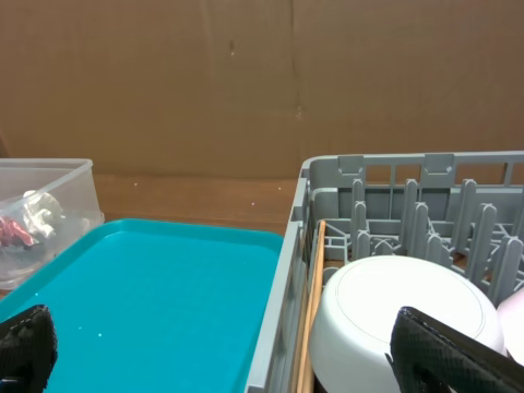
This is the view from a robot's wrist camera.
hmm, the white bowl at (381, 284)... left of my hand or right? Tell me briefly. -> Right.
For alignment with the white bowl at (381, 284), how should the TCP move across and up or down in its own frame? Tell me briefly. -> Move the gripper 0.102 meters right and 0.075 meters down.
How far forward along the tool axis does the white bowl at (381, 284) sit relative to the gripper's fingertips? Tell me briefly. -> 0.110 meters in the pointing direction.
